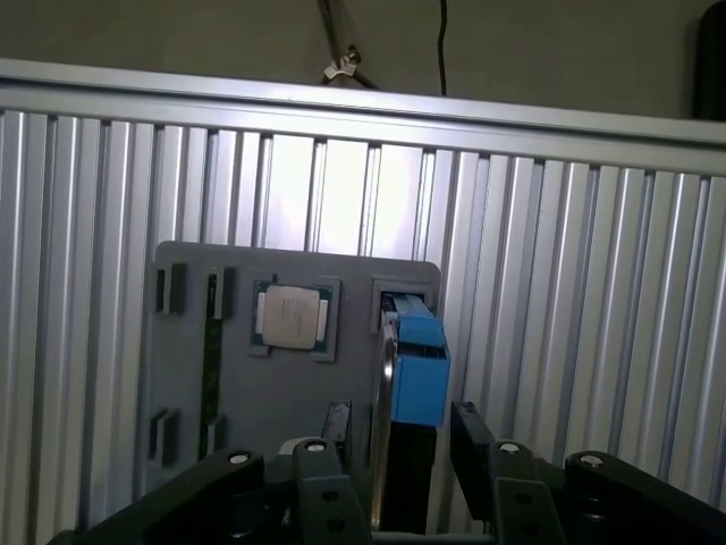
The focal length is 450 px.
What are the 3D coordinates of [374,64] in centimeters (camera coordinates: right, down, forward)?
(2.6, -50.0, 104.4)

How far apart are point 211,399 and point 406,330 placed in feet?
0.64

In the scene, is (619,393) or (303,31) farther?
(303,31)

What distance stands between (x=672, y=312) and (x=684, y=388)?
0.06m

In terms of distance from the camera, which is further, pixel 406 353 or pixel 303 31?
pixel 303 31

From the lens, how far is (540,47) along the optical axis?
1044 mm

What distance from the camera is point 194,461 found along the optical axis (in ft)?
1.06

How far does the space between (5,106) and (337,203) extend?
251mm

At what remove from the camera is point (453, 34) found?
1.05 m

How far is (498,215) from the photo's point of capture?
0.32m

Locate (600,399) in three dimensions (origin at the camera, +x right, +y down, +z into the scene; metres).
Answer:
(0.174, 0.089, 0.327)

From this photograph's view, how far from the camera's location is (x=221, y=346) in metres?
0.32

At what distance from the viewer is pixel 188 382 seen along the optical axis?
0.32m

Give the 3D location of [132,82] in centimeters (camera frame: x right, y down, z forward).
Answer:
(-16.3, -13.8, 31.3)

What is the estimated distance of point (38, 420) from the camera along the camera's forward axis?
33.8cm

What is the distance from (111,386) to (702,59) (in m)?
1.31

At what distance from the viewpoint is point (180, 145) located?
0.32 metres

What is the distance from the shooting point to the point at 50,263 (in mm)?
329

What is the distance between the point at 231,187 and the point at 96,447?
222mm

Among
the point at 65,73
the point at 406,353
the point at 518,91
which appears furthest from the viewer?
the point at 518,91

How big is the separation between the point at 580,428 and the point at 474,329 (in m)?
0.11

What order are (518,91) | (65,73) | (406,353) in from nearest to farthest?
(406,353) → (65,73) → (518,91)

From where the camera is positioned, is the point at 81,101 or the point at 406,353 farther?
the point at 81,101
